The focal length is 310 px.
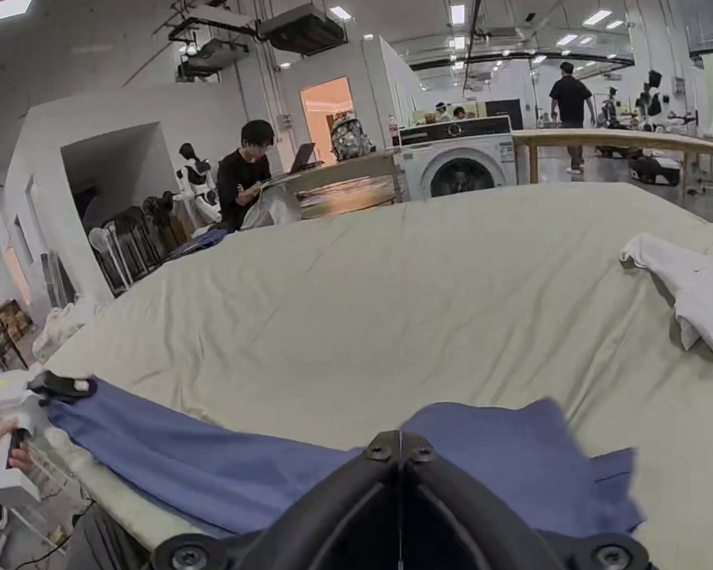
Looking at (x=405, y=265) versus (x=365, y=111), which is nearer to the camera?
(x=405, y=265)

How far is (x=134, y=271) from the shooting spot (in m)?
4.275

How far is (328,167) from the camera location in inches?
69.22

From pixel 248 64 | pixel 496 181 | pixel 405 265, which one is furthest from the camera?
pixel 248 64

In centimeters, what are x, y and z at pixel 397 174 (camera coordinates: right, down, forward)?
(22.4, -64.9, 170.4)

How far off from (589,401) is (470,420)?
124mm

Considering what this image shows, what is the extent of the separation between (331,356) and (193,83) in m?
6.699

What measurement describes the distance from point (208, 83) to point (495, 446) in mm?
7190

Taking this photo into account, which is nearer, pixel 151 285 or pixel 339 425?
pixel 339 425

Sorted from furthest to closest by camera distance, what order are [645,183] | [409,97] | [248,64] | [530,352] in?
[409,97] > [248,64] > [645,183] > [530,352]

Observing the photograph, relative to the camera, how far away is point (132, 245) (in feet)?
13.507

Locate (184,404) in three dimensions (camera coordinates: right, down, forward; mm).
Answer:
(-265, 174, 395)

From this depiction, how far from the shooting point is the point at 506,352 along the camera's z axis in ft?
1.052

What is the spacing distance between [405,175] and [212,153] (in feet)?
16.913

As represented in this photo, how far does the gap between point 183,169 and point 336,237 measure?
370.6 cm

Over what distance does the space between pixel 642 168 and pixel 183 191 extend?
236.75 inches

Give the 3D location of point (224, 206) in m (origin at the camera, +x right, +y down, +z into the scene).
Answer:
(-0.934, -0.547, 1.991)

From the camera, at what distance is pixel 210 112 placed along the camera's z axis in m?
5.111

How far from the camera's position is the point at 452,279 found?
1.631 feet

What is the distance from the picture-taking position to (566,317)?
13.01 inches

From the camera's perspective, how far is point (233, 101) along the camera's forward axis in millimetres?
5598

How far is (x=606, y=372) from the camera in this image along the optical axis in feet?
0.777

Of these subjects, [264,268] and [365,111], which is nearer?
[264,268]
